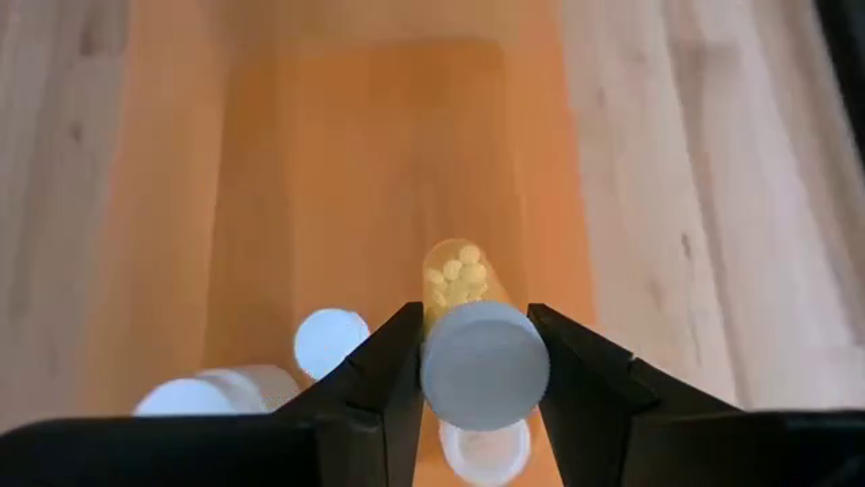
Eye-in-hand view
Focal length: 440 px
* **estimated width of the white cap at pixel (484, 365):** 1.0 inches
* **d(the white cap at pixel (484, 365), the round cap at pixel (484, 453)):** 3.3 inches
